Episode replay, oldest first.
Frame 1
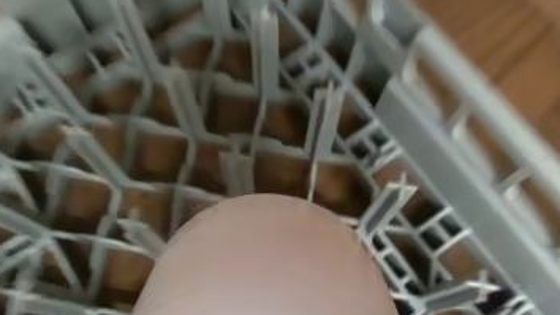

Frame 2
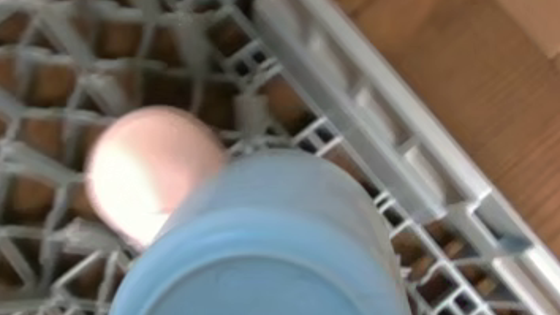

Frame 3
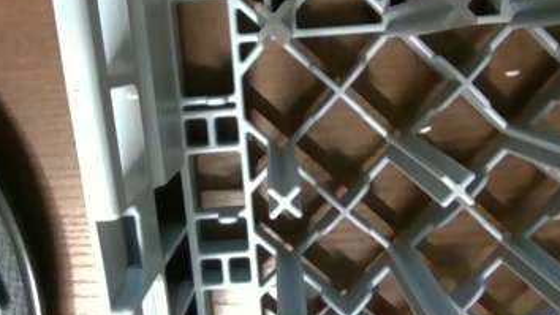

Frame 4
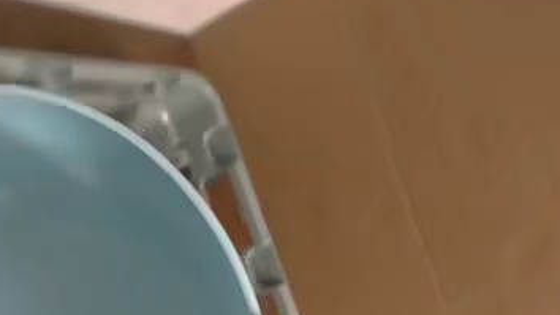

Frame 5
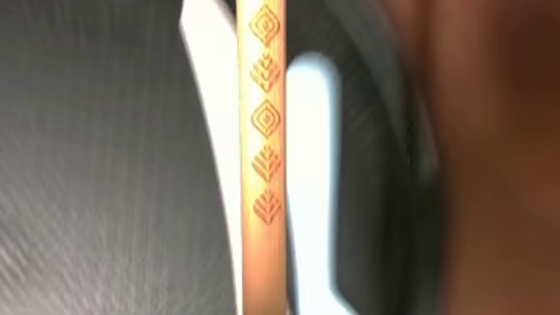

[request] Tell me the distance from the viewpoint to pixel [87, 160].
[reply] Roughly 211 mm.
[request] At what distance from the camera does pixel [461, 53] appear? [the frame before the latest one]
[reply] I'd say 440 mm.
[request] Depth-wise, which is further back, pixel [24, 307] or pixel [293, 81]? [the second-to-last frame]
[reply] Pixel [293, 81] is the more distant one.
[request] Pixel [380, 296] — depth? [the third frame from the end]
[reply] 267 mm.
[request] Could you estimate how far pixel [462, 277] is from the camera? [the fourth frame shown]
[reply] It's roughly 450 mm from the lens.
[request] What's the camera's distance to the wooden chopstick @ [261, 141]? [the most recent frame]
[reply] Somewhere near 83 mm.
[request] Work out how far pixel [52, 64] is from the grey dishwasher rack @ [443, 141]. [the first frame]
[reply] approx 244 mm
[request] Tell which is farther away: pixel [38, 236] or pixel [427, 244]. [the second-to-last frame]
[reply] Pixel [427, 244], it's more distant.
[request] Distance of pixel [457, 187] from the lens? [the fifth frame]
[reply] I'd estimate 219 mm.
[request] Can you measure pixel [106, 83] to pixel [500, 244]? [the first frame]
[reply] That's roughly 255 mm.
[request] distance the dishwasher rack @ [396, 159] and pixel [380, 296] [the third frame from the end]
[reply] They're about 88 mm apart.
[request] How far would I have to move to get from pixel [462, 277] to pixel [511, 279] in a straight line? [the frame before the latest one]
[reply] Best guess: 39 mm.
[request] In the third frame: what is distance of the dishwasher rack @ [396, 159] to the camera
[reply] Looks like 217 mm.
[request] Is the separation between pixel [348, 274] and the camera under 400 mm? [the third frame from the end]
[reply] yes
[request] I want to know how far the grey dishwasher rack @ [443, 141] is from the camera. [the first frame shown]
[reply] Somewhere near 268 mm.
